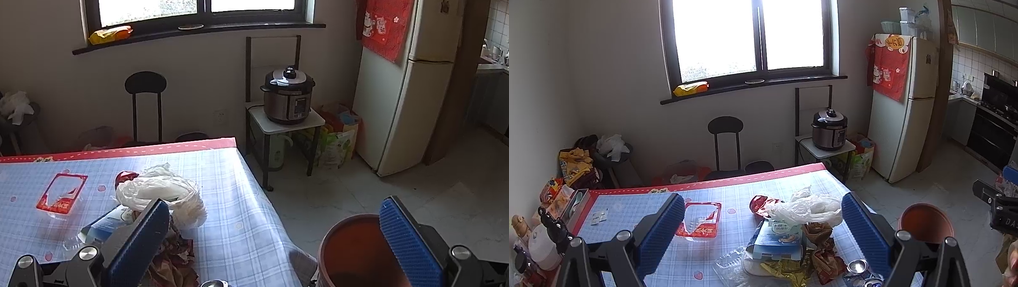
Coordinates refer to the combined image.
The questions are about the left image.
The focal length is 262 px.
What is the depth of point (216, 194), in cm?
60.8
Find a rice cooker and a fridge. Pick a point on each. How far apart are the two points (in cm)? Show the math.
Rice cooker: pixel (288, 96), depth: about 136.9 cm
Fridge: pixel (409, 71), depth: about 132.3 cm
Offset in the image plane: about 71.5 cm
Depth offset = 136.9 - 132.3 = 4.6 cm
Distance = sqrt(offset in the image plane^2 + depth offset^2) = sqrt(71.5^2 + 4.6^2) = 71.6 cm
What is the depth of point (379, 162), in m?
1.687
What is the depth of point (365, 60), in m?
1.673
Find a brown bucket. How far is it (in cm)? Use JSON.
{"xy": [358, 270], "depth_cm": 61.2}
